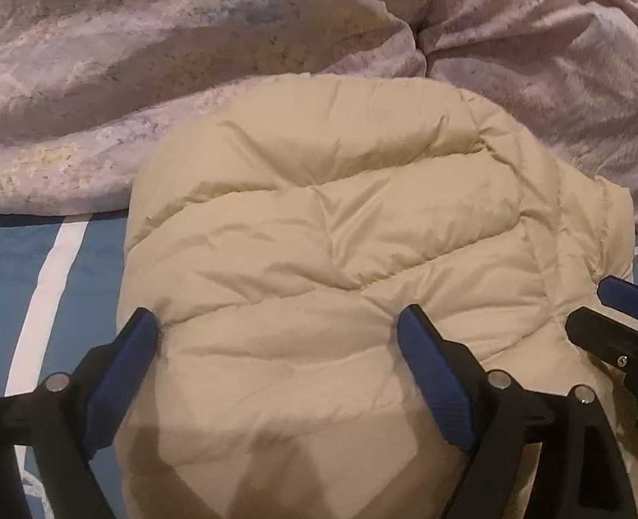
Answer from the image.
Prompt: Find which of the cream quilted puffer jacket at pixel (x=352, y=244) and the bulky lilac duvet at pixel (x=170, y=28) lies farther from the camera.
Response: bulky lilac duvet

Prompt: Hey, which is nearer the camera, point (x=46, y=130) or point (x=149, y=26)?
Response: point (x=149, y=26)

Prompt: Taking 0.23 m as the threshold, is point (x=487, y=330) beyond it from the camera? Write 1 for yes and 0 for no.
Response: 0

